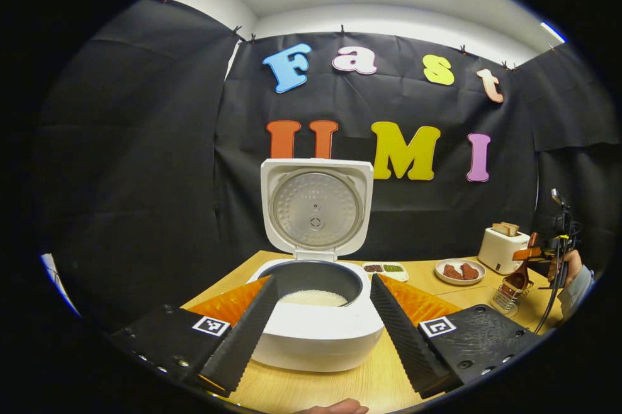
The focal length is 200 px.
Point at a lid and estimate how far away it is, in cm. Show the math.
Pixel: (315, 189)
Edges: (262, 209), (369, 209)
Span in the image = 369 - 262 = 107 px
Actual span ≈ 21.3 cm
Depth = focal length * actual span / span in the image = 200 * 21.3 / 107 = 39.8 cm
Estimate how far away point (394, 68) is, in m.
0.75
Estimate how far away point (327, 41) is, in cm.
75.3
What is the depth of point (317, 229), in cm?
40.9
